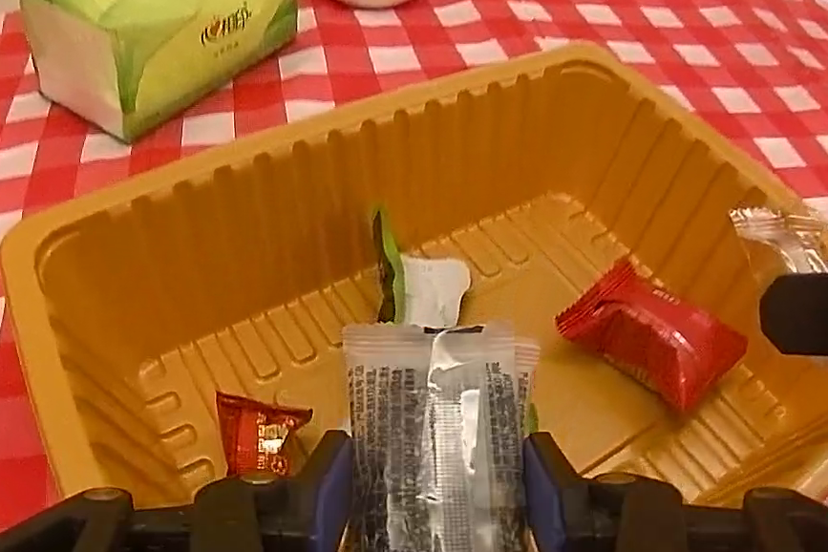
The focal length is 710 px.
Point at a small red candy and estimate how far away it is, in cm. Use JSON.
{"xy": [259, 434], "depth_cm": 22.3}
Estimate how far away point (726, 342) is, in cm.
25.7
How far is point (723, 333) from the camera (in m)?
0.256
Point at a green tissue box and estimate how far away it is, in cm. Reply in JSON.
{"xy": [163, 12], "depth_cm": 31.8}
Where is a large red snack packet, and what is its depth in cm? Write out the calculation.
Position in the image: (650, 338)
Edges: (624, 373), (676, 297)
Size in the image = √((676 - 624)² + (373 - 297)²) = 92 px
Real size ≈ 3.5 cm
Distance = focal length · real size / size in the image = 710 · 3.5 / 92 = 27.0 cm
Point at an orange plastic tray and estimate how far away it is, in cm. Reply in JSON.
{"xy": [230, 204], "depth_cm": 25.1}
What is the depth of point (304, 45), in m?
0.419
